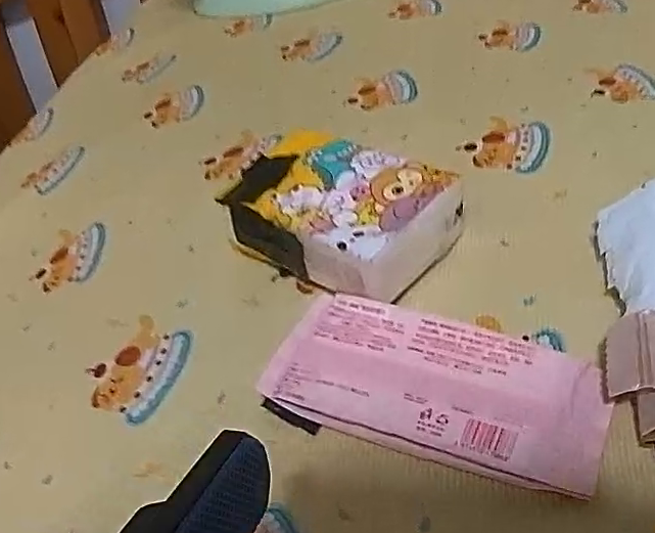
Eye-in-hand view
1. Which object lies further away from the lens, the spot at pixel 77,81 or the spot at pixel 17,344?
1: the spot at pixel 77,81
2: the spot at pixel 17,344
1
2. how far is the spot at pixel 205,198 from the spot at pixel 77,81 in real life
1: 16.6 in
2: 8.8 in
2
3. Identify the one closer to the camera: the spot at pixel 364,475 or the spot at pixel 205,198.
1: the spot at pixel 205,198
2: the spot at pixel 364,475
2
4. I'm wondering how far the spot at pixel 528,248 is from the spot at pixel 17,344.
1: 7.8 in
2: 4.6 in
1
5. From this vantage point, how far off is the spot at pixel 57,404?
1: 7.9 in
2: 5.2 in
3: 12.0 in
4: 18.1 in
1
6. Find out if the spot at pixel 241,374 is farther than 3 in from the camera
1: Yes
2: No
1
